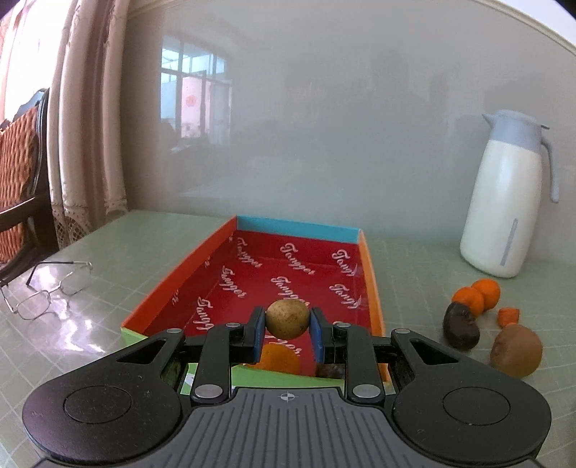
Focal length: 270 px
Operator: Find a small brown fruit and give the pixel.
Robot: column 287, row 319
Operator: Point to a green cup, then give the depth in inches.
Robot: I can't tell, because I don't see any green cup.
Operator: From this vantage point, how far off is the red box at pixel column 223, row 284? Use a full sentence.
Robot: The distance from the camera to the red box at pixel column 223, row 284 is 11.8 inches.
